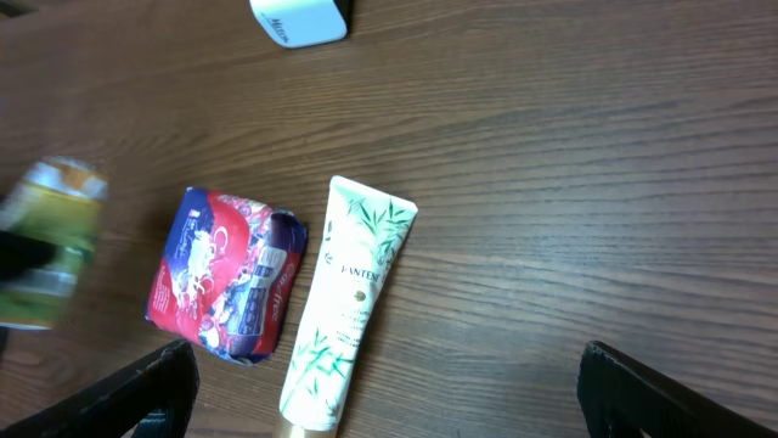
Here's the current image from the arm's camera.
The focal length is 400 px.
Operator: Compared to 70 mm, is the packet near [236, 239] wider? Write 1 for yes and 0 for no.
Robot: 1
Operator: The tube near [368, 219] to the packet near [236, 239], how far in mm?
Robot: 114 mm
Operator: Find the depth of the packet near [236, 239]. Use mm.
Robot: 326 mm
